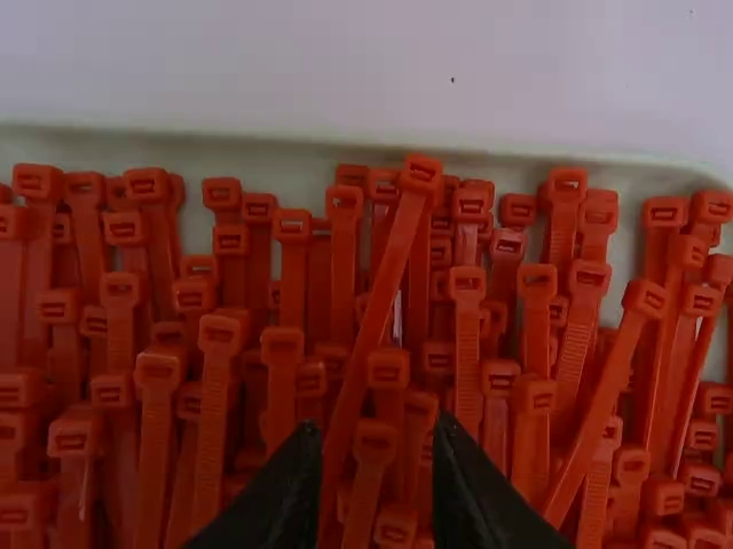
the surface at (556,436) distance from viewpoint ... 10.8 centimeters
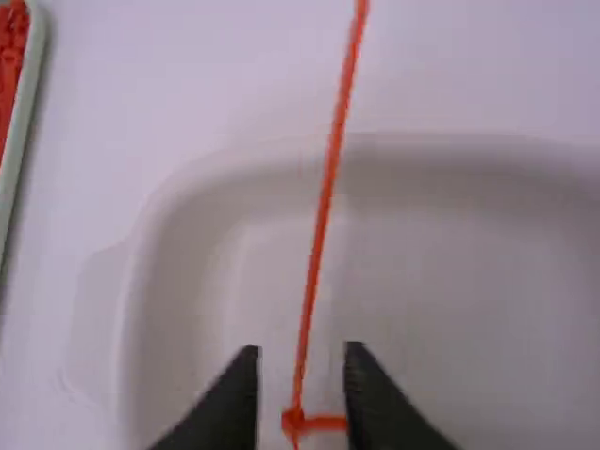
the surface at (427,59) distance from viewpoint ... 17.2 centimeters
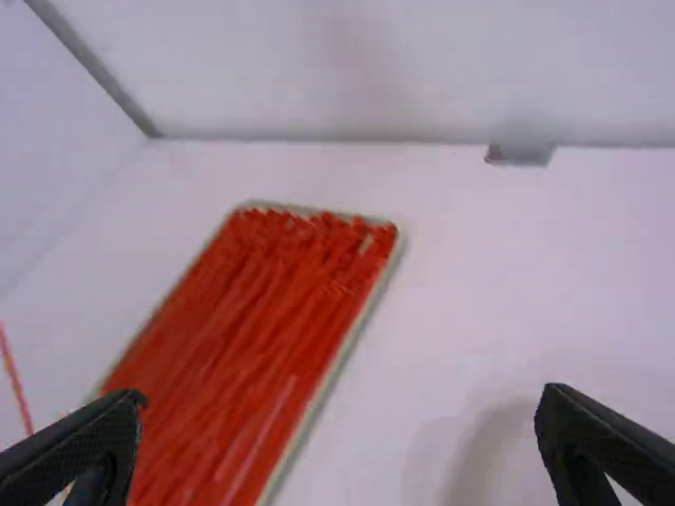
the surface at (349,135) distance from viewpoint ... 59.2 centimeters
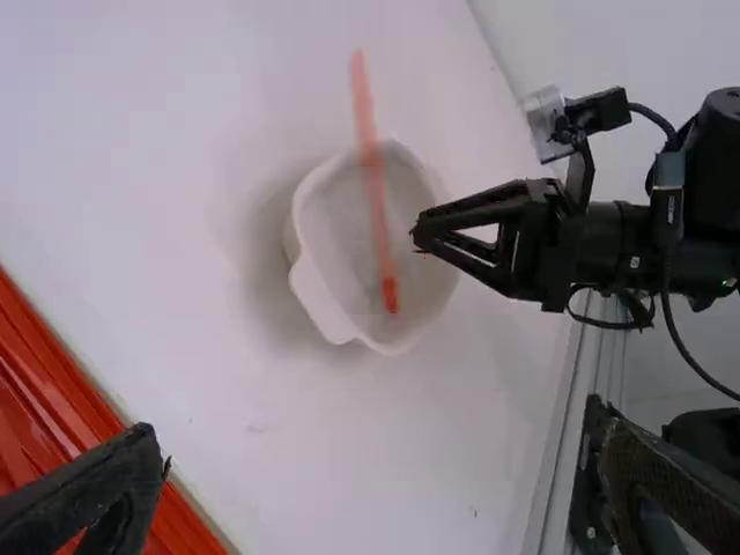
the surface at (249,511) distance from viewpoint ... 24.8 centimeters
